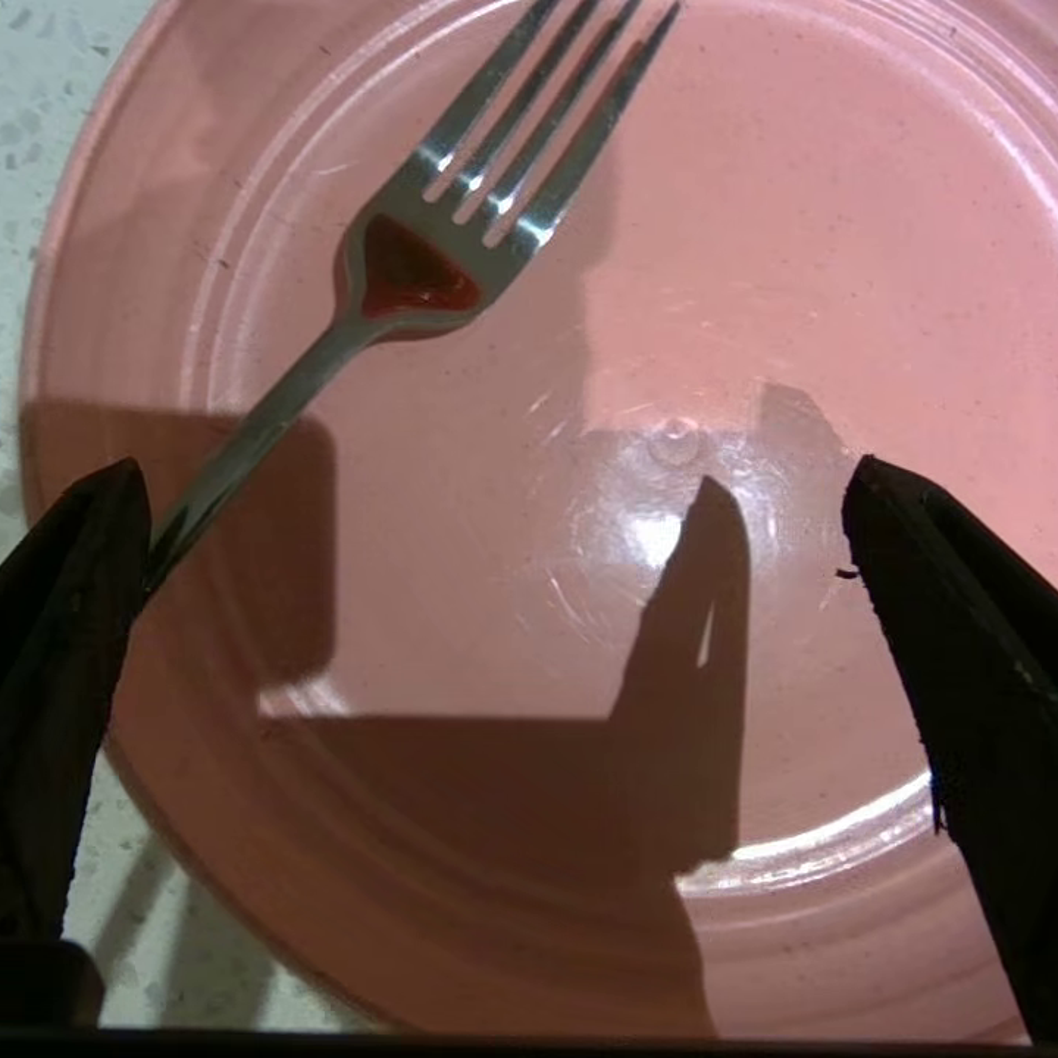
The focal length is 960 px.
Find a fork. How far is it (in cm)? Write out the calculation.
Location: (443, 237)
Edge pixels: (343, 240), (452, 329)
Apparent span = √((452 − 343)² + (329 − 240)²) = 141 px
Physical span ≈ 2.3 cm
Depth = focal length × physical span / apparent span = 960 × 2.3 / 141 = 15.7 cm
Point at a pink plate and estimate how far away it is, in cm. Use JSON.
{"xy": [947, 244], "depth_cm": 15.2}
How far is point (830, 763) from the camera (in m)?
0.156
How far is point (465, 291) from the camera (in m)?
0.151
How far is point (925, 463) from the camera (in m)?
0.154
